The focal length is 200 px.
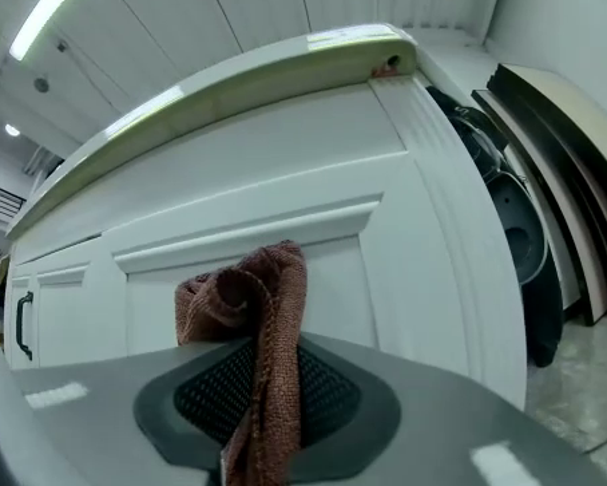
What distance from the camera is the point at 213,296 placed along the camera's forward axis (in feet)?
0.269

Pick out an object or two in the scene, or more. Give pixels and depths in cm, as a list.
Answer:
- cloth (281, 352): 9.4 cm

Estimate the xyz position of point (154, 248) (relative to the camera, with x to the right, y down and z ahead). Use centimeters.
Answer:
(-12.3, 0.6, 14.0)

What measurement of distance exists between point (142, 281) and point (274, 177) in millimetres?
144

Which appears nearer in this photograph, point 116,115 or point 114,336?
point 114,336

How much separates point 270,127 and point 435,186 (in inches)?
5.49

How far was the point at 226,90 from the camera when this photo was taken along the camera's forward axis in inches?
5.91

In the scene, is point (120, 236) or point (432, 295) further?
point (120, 236)

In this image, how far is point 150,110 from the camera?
15.2cm

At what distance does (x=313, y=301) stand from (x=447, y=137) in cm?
15.9

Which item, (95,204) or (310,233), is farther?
(95,204)

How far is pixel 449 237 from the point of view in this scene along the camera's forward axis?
0.115 meters

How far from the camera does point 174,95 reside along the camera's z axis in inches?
5.87

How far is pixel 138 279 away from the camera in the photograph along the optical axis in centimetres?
14.2

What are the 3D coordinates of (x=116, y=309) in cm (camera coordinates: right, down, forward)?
(-16.6, 6.4, 13.4)

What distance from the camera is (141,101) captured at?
166.8 centimetres

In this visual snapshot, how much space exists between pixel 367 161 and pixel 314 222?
5.6 centimetres

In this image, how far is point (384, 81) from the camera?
155mm
